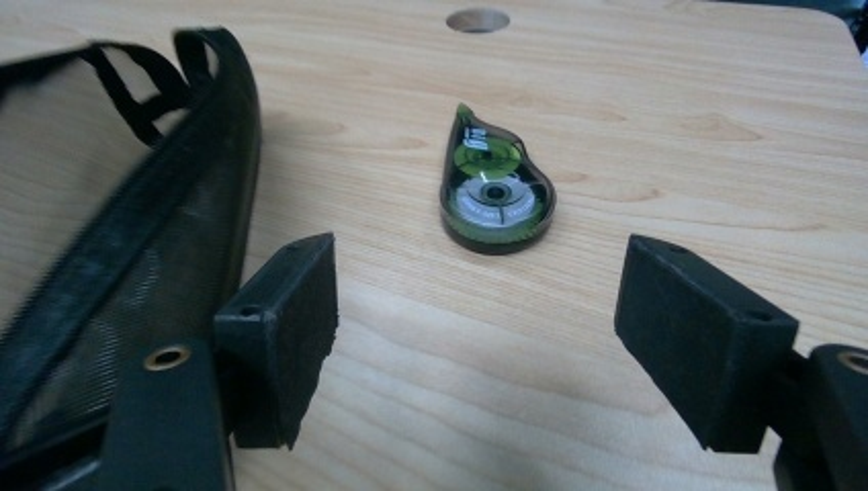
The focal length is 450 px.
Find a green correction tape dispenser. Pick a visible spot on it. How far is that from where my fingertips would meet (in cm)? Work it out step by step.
Where the fingertips would meet: pixel (468, 279), depth ≈ 11.2 cm
Green correction tape dispenser: pixel (496, 189), depth ≈ 19.0 cm
Forward = object depth − fingertip depth = 19.0 − 11.2 = 7.8 cm
Right of the fingertips ≈ 1.8 cm
Down from the fingertips ≈ -3.3 cm
Distance = √(forward² + right² + down²) = √(7.8² + 1.8² + (-3.3)²) = 8.7 cm
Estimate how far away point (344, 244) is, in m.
0.193
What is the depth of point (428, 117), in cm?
25.6
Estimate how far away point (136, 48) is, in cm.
19.8
